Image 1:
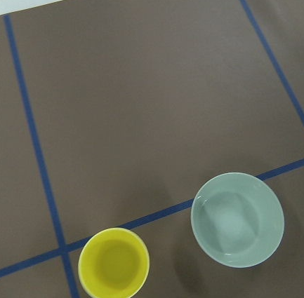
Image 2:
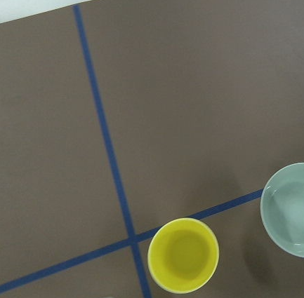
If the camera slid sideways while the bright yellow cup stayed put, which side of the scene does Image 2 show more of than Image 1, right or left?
Left
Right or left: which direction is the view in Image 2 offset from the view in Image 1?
Left
